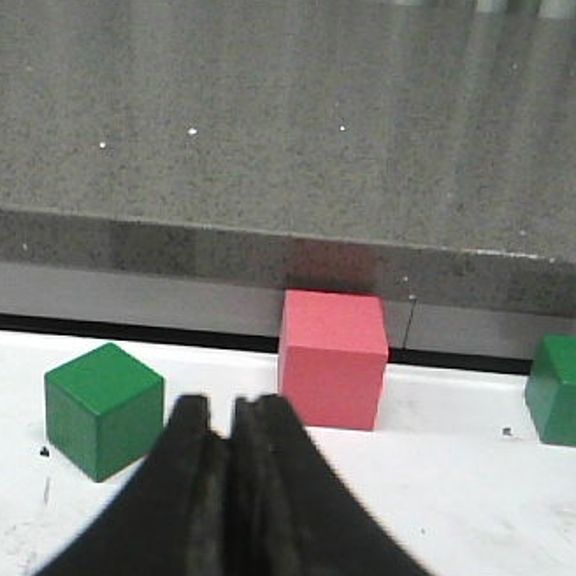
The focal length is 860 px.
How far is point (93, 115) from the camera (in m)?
0.674
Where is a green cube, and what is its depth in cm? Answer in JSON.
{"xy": [102, 396], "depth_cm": 45.8}
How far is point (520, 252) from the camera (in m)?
0.539
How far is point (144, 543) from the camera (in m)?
0.074
